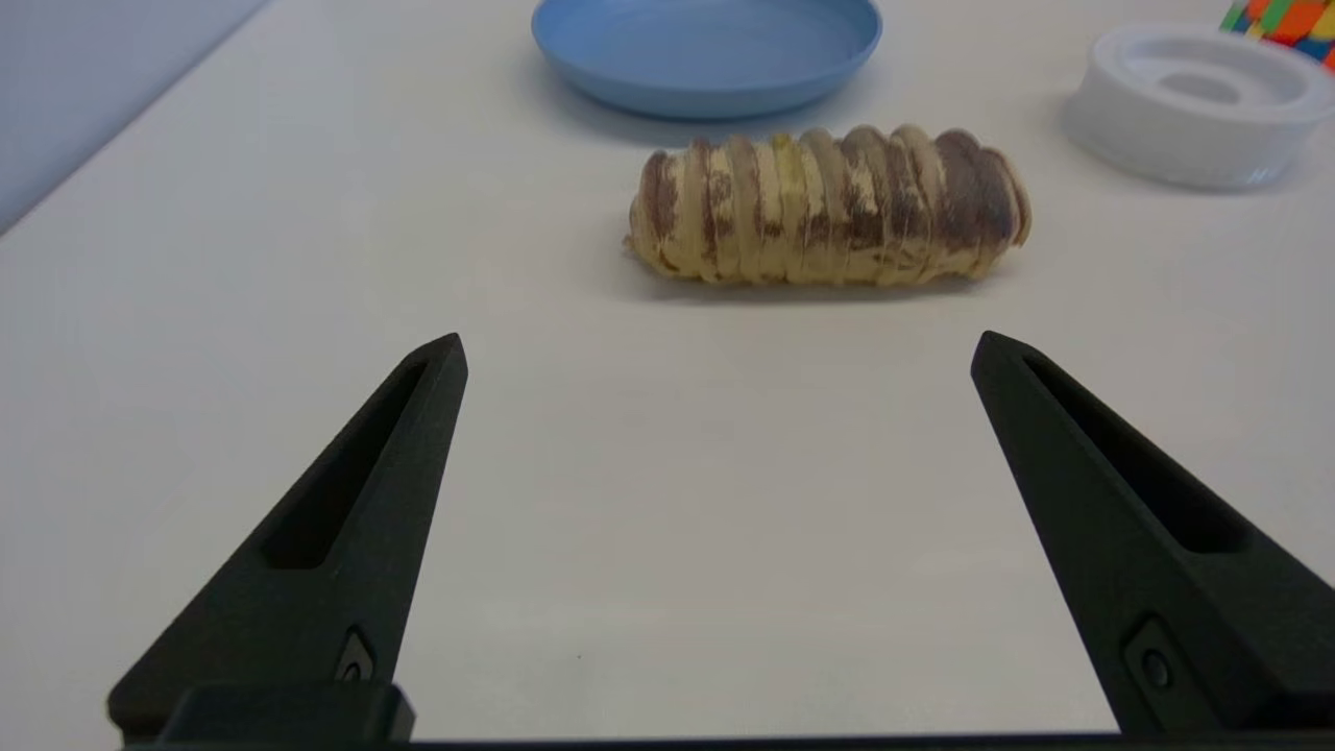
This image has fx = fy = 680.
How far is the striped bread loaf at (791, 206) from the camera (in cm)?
25.7
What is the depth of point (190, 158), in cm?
33.6
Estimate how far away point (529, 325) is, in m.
0.248
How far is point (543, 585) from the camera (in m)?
0.178
